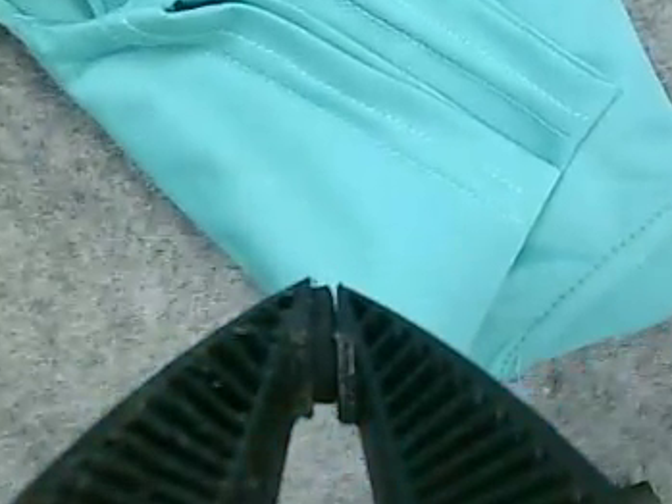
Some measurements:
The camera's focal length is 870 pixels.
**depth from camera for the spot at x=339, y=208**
About 8.7 inches

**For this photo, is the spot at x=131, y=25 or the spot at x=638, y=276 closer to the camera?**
The spot at x=131, y=25

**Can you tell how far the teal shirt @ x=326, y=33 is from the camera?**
About 8.3 inches

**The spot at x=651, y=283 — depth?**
About 9.4 inches

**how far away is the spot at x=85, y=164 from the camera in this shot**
About 9.0 inches

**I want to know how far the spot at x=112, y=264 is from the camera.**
About 9.5 inches

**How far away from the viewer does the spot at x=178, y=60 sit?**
About 8.3 inches

